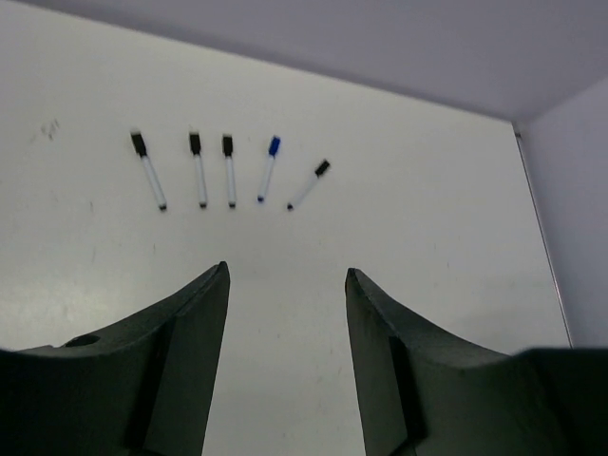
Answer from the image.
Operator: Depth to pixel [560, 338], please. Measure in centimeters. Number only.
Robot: 69.9
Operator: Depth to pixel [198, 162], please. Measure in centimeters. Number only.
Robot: 50.6
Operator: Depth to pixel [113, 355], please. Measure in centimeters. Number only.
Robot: 6.4
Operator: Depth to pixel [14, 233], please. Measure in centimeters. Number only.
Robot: 40.0
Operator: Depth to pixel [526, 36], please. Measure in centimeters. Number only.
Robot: 58.6
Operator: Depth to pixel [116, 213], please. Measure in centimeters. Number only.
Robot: 44.8
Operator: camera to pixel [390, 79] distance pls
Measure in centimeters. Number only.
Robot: 66.6
